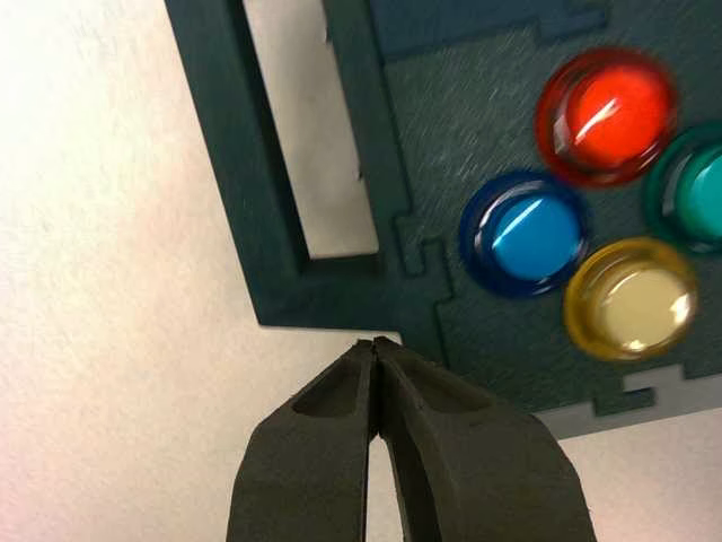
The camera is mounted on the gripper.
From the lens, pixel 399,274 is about 0.118 m away.
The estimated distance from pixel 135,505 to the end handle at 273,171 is 0.203 m.
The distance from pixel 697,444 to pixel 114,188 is 0.290 m.
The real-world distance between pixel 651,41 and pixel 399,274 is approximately 0.073 m.
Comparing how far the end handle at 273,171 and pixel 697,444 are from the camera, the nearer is the end handle at 273,171.
